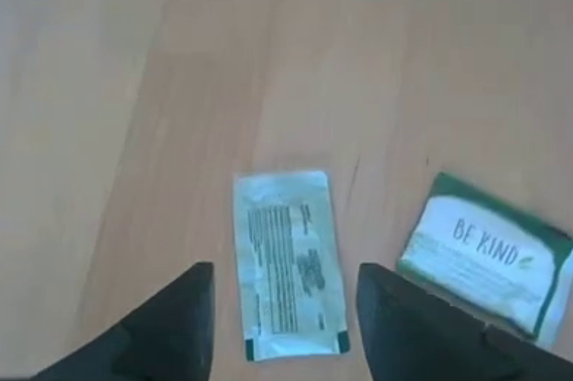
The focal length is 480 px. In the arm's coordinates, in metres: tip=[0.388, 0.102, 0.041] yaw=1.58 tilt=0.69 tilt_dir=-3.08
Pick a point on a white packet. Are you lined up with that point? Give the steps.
White packet: at (286, 261)
Spot straight below the gripper: (276, 321)
Offset right in the image ≈ 0.004 m
Offset up in the image ≈ 0.019 m
Image right, in the arm's axes = (cos(yaw), sin(yaw)) = (cos(1.58), sin(1.58)) = (-0.009, 1.000)
Image up, in the arm's axes = (-sin(yaw), cos(yaw)) = (-1.000, -0.009)
Move = offset right × image right + offset up × image up = 0.004 × (-0.009, 1.000) + 0.019 × (-1.000, -0.009) = (-0.019, 0.004) m
New position = tip + move = (0.388, 0.102) + (-0.019, 0.004) = (0.369, 0.106) m
Length of the move = √((-0.019)² + 0.004²) = 0.019 m
Lined up (within 0.02 m)? 0.019 < 0.02, so yes
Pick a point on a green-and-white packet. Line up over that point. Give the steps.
Green-and-white packet: at (487, 254)
Spot straight below the gripper: (276, 321)
Offset right in the image ≈ 0.069 m
Offset up in the image ≈ 0.020 m
Image right, in the arm's axes = (cos(yaw), sin(yaw)) = (cos(1.58), sin(1.58)) = (-0.009, 1.000)
Image up, in the arm's axes = (-sin(yaw), cos(yaw)) = (-1.000, -0.009)
Move = offset right × image right + offset up × image up = 0.069 × (-0.009, 1.000) + 0.020 × (-1.000, -0.009) = (-0.021, 0.069) m
New position = tip + move = (0.388, 0.102) + (-0.021, 0.069) = (0.367, 0.171) m
Length of the move = √((-0.021)² + 0.069²) = 0.072 m
Lined up already (within 0.02 m)? 0.072 ≥ 0.02, so no
